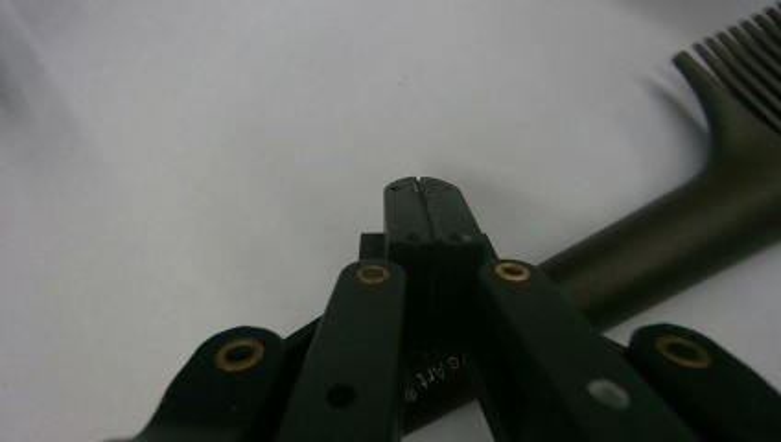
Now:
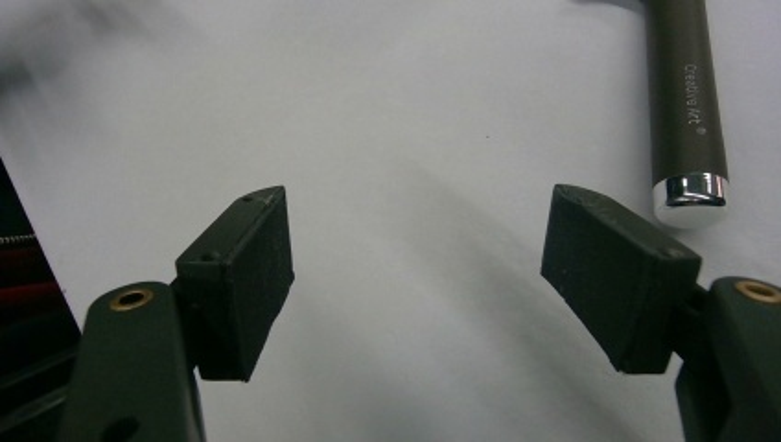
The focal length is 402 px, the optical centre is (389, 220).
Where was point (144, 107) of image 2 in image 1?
[30, 285]
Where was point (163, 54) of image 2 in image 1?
[55, 177]
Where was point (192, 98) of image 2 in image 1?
[98, 293]
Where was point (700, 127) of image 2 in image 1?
out of view
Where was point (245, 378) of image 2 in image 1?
on the gripper
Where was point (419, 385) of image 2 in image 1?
out of view
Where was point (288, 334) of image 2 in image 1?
out of view
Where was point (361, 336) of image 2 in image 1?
out of view
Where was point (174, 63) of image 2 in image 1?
[71, 204]
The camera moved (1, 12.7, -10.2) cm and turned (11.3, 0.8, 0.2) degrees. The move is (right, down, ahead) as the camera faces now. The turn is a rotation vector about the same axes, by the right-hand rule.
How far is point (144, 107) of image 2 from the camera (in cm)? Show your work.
Same point in image 1: (30, 285)
Lens distortion: small
Corrected for the turn = (30, 285) rotated by (-11.3, -0.8, -0.2) degrees = (0, 373)
Shift in y = 373 - 107 = 266 px
Pixels from centre = 373 - 220 = 153 px
Depth = (focal length * move down - pixels from centre * move ahead) / shift = (402 * 12.7 - 153 * (-10.2)) / 266 = (5105.4 - (-1560.6)) / 266 = 6666 / 266 = 25.1 cm
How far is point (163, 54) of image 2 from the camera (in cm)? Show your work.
Same point in image 1: (55, 177)
Lens distortion: small
Corrected for the turn = (55, 177) rotated by (-11.3, -0.8, -0.2) degrees = (46, 258)
Shift in y = 258 - 54 = 204 px
Pixels from centre = 258 - 220 = 38 px
Depth = (focal length * move down - pixels from centre * move ahead) / shift = (402 * 12.7 - 38 * (-10.2)) / 204 = (5105.4 - (-387.6)) / 204 = 5493 / 204 = 26.9 cm
